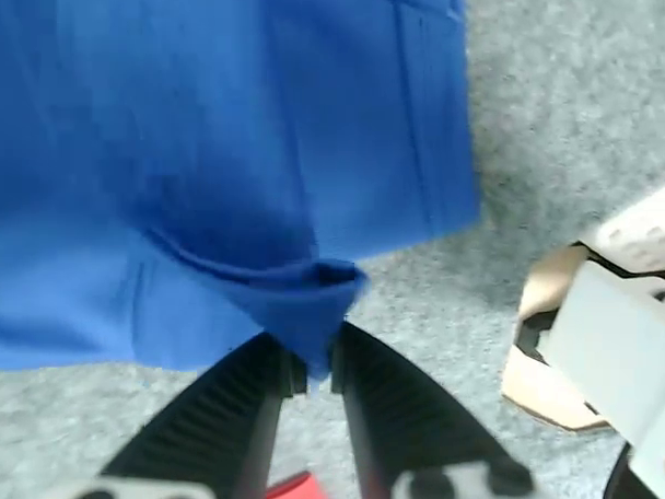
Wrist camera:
nearer of pixel <183, 474> and pixel <117, 172>: pixel <183, 474>
pixel <411, 223> z distance from camera: 17.7 cm
pixel <549, 459> camera distance: 26.0 cm
camera-to-pixel <556, 404> distance: 24.3 cm
pixel <361, 153> depth estimate: 16.2 cm
pixel <480, 15> z-depth: 15.3 cm
distance from pixel <183, 474> to pixel <549, 459>: 23.9 cm
